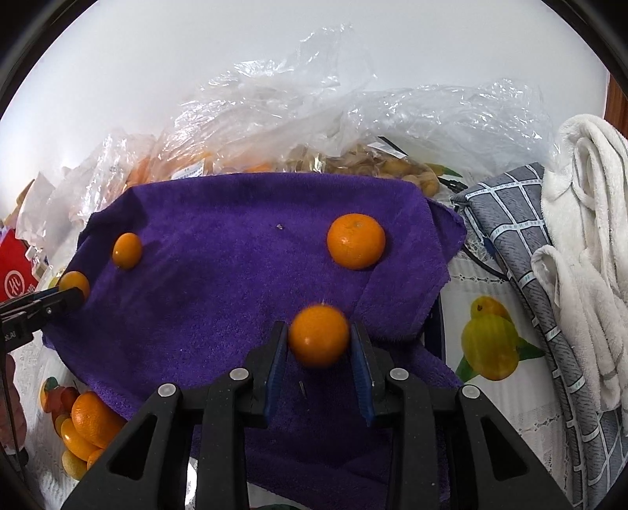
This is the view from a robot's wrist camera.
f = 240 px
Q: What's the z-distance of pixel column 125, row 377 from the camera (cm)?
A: 11.6 centimetres
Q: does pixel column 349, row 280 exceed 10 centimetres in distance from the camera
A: yes
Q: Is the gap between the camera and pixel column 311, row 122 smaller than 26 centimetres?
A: yes
